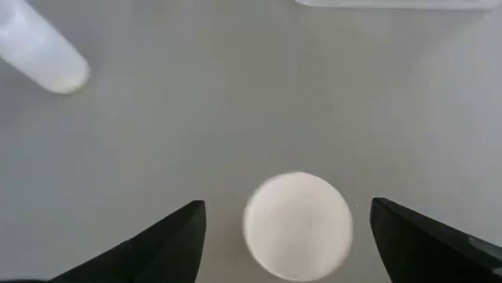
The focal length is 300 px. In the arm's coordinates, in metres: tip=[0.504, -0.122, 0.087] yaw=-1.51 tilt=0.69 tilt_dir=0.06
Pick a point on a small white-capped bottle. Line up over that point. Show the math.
Small white-capped bottle: pixel (13, 30)
Spot straight below the gripper: (282, 234)
Offset right in the image ≈ -0.145 m
Offset up in the image ≈ 0.097 m
Image right, in the arm's axes = (cos(yaw), sin(yaw)) = (cos(-1.51), sin(-1.51)) = (0.061, -0.998)
Image up, in the arm's axes = (-sin(yaw), cos(yaw)) = (0.998, 0.061)
Move = offset right × image right + offset up × image up = -0.145 × (0.061, -0.998) + 0.097 × (0.998, 0.061) = (0.088, 0.151) m
New position = tip + move = (0.504, -0.122) + (0.088, 0.151) = (0.592, 0.029) m
Length of the move = √(0.088² + 0.151²) = 0.175 m
Lined up before moving (within 0.02 m)? 0.175 ≥ 0.02, so no
